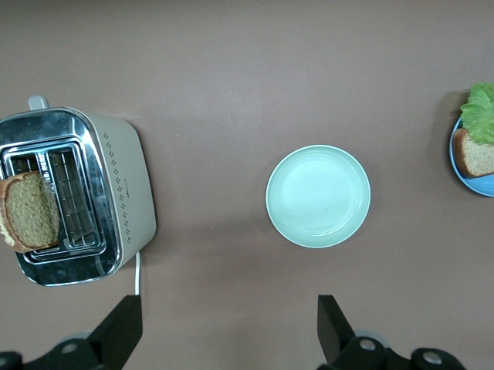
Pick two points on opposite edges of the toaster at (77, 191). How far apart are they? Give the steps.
True size ≈ 24.5 cm
Opposite edges: (60, 108), (96, 280)
Size in pixels = sqrt((96 - 60)^2 + (280 - 108)^2) = 176 px
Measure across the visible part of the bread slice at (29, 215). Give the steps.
True size ≈ 10.7 cm
Opposite edges: (29, 172), (29, 250)
Size in pixels = 250 - 172 = 78 px
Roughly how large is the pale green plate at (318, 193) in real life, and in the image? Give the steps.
True size ≈ 19.8 cm
Opposite edges: (266, 196), (370, 196)
Size in pixels = 370 - 266 = 104 px
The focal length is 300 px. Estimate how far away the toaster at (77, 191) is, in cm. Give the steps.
Distance = focal length * true size / size in pixels = 300 * 24.5 / 176 = 41.8 cm
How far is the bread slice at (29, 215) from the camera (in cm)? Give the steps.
Distance = focal length * true size / size in pixels = 300 * 10.7 / 78 = 41.2 cm
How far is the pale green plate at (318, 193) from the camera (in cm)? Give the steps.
Distance = focal length * true size / size in pixels = 300 * 19.8 / 104 = 57.1 cm
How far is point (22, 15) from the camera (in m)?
0.55
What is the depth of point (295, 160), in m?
0.57
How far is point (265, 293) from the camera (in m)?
0.62
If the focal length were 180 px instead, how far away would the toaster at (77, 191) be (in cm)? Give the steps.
Distance = focal length * true size / size in pixels = 180 * 24.5 / 176 = 25.1 cm
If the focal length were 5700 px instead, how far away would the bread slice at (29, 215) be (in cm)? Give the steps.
Distance = focal length * true size / size in pixels = 5700 * 10.7 / 78 = 781.9 cm
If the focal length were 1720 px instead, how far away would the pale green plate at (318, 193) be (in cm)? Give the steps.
Distance = focal length * true size / size in pixels = 1720 * 19.8 / 104 = 327.5 cm
